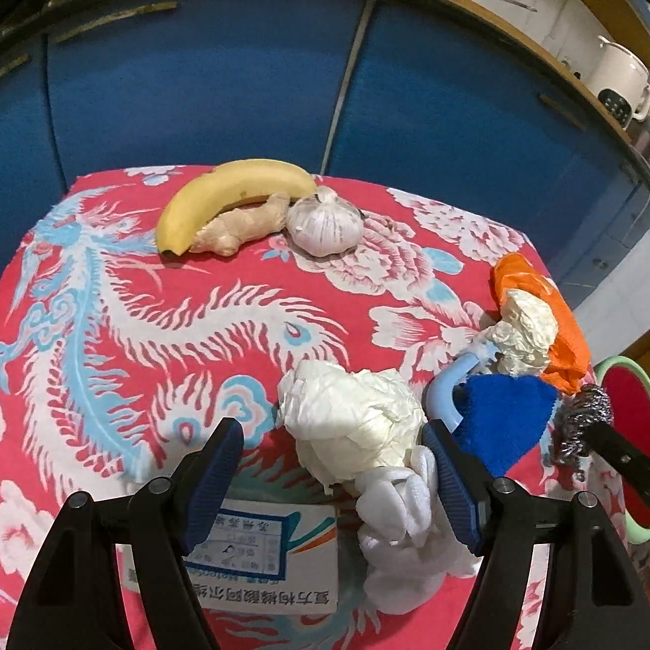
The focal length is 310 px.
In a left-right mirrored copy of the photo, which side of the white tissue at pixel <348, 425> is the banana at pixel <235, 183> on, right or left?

right

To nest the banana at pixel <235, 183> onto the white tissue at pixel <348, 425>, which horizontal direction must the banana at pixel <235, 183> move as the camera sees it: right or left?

right

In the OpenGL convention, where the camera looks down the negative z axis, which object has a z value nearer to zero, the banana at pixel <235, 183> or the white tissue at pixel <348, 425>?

the white tissue

